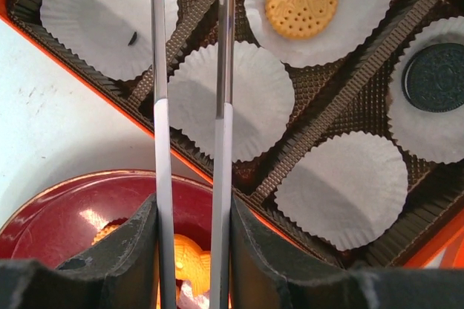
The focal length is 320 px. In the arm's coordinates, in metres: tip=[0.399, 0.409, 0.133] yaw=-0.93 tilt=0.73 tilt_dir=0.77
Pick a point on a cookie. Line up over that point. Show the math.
Cookie: pixel (301, 5)
Where the gripper would land: (205, 174)
Gap right in the image: about 0.061 m
Gap up in the image: about 0.112 m
Image right, in the arm's axes = (cos(yaw), sin(yaw)) = (cos(-0.93), sin(-0.93)) = (0.598, -0.802)
Image up, in the arm's axes = (-sin(yaw), cos(yaw)) = (0.802, 0.598)
Move = gap right * image right + gap up * image up = 0.061 * (0.598, -0.802) + 0.112 * (0.802, 0.598) = (0.126, 0.018) m
Target = tip + move = (0.399, 0.409) + (0.126, 0.018) = (0.525, 0.427) m
Length of the move = sqrt(0.126^2 + 0.018^2) = 0.127 m
Lined up before moving (within 0.02 m)? 0.127 >= 0.02, so no
